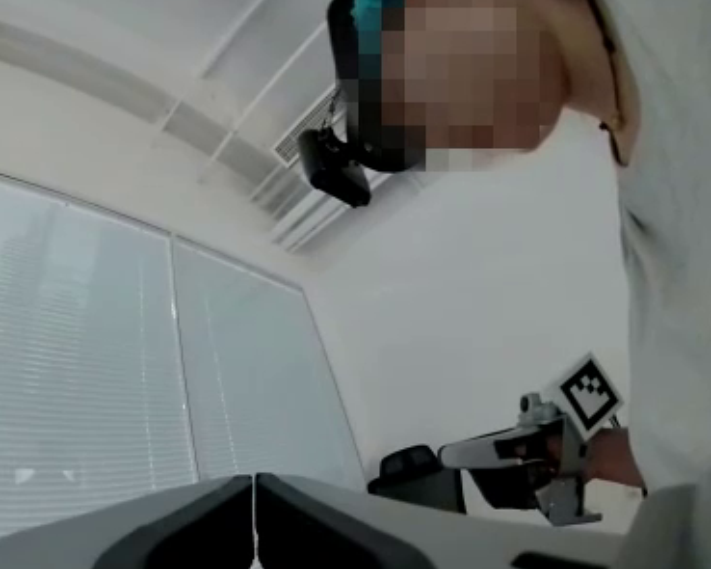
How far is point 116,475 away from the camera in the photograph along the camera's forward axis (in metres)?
0.515

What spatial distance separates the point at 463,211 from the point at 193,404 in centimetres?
205.8

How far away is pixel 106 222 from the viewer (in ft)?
3.260

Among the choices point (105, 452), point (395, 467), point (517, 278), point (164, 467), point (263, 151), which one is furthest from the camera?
point (263, 151)

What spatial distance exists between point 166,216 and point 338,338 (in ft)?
4.673

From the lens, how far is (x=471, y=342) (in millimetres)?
1787

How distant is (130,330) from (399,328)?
1625 millimetres

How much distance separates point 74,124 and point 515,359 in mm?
2864

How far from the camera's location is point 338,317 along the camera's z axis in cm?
225.1

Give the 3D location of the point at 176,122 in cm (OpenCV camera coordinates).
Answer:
(-124.9, -132.1, 186.2)

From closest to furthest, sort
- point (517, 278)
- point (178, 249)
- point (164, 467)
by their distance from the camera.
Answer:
point (164, 467)
point (178, 249)
point (517, 278)

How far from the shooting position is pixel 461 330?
1836 mm

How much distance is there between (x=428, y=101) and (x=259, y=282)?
169.5 centimetres

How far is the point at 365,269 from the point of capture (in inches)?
91.40

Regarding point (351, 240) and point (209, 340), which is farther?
point (351, 240)

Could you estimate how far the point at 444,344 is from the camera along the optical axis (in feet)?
6.066

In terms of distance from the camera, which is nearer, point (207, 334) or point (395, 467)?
point (207, 334)

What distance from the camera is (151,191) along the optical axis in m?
1.361

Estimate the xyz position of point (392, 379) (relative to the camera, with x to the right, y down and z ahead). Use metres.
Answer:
(0.257, 0.603, 1.891)

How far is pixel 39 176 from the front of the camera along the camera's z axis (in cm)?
77.7

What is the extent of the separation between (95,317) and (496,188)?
241.8cm

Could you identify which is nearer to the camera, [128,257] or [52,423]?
[52,423]

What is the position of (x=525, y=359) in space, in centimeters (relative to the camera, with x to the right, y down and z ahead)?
(97.5, 38.0, 162.3)
